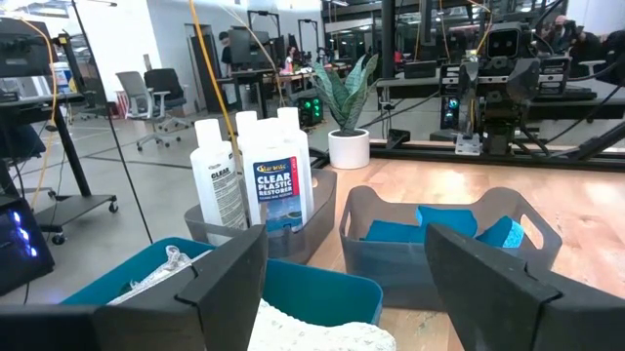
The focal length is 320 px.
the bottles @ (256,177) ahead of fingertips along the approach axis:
22.5 cm.
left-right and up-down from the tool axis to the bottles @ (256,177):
7.4 cm left / 6.0 cm down.
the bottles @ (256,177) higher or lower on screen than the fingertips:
Higher.
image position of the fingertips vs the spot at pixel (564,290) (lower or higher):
Higher.
